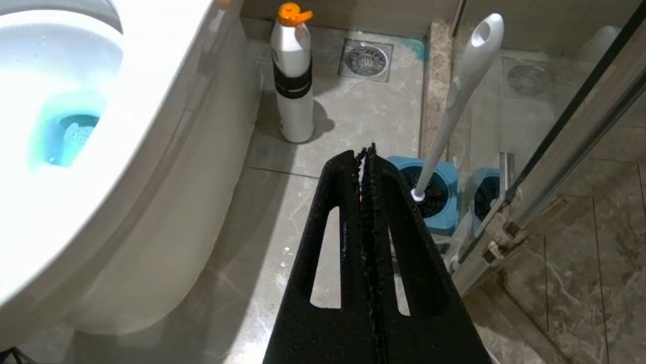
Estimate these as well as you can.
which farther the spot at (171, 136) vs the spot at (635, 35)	the spot at (171, 136)
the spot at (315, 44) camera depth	984mm
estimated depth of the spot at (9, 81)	561mm
